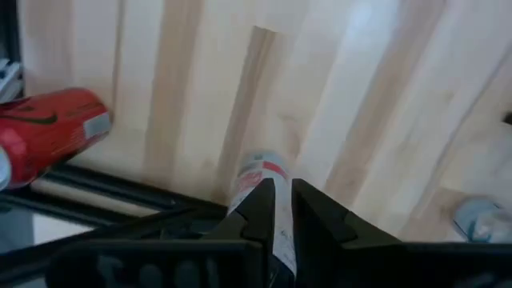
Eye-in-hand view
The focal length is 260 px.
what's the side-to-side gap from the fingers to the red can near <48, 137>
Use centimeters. For the fingers to line up with the red can near <48, 137>, the hand should shift 19cm left.
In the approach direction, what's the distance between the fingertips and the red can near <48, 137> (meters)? The axial distance from the jaws to the red can near <48, 137> is 0.11m.
